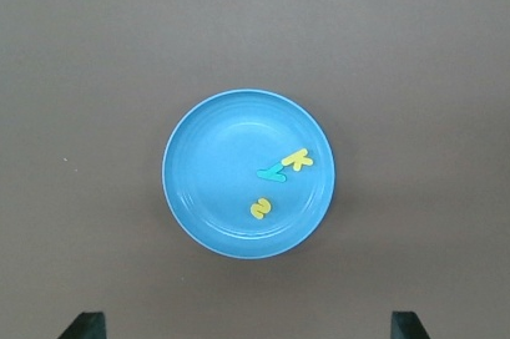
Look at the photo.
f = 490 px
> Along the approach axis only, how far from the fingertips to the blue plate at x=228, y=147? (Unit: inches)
16.0 inches ahead.
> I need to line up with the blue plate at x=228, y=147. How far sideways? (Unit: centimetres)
5.1 centimetres left, roughly.
